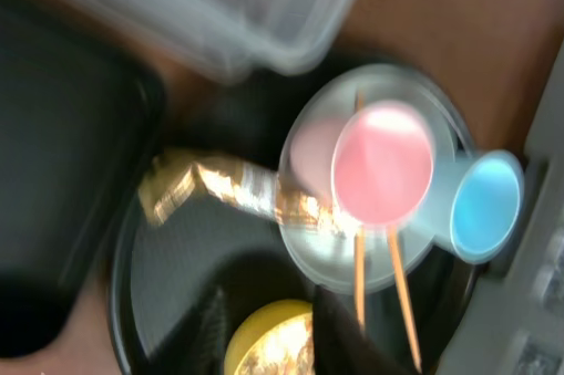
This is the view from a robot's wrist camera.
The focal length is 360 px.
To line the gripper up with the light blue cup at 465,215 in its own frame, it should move 16 centimetres right and 8 centimetres down.
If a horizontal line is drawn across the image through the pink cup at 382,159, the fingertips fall below it.
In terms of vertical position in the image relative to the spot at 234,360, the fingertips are further up.
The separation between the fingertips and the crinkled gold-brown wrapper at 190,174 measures 14 centimetres.
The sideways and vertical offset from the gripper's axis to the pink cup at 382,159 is 7 centimetres right and 2 centimetres down.
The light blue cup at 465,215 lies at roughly 29 centimetres from the camera.
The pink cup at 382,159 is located 16 centimetres from the end effector's fingertips.
